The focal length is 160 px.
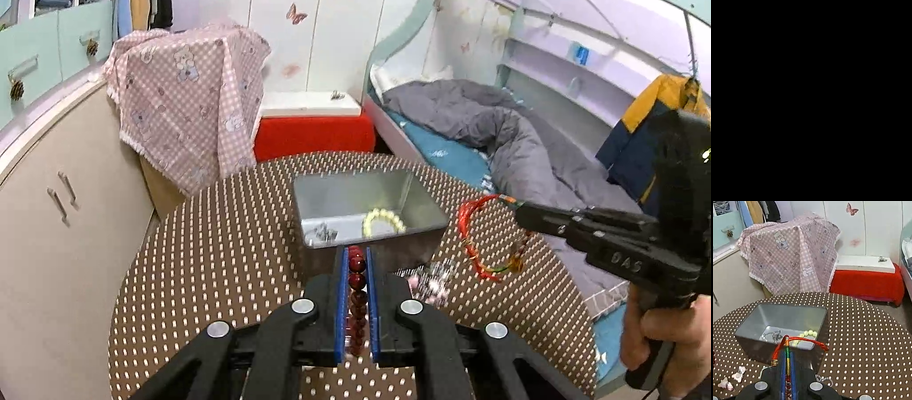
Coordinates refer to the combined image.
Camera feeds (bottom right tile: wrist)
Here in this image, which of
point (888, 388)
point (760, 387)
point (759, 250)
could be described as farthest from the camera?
point (759, 250)

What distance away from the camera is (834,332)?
12.15 inches

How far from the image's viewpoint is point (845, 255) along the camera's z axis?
1610 millimetres

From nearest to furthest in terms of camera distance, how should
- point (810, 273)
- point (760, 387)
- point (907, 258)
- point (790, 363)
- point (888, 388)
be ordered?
point (760, 387)
point (790, 363)
point (888, 388)
point (810, 273)
point (907, 258)

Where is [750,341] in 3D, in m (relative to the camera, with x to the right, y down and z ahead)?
(-0.097, 0.064, 0.231)

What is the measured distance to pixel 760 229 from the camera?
3.524 feet

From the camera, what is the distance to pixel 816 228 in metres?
1.135

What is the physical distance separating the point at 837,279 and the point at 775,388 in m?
1.401

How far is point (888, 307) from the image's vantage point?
141.9 centimetres

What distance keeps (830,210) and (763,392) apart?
1650 millimetres

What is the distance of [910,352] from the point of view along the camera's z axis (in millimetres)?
241

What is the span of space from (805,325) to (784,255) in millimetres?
813

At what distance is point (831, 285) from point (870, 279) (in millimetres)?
367

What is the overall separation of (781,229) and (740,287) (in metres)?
0.493

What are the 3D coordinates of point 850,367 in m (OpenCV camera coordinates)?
(0.065, 0.106, 0.237)

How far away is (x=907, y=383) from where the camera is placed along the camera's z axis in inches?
7.59

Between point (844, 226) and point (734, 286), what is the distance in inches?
46.09

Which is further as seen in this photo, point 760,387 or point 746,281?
point 746,281

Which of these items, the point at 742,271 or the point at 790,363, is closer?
the point at 790,363

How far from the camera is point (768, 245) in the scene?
1022 mm

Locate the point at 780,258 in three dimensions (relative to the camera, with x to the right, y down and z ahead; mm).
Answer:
(-207, -288, 1042)

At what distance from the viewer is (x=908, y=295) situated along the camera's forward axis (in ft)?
4.855

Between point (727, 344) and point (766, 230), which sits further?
point (766, 230)
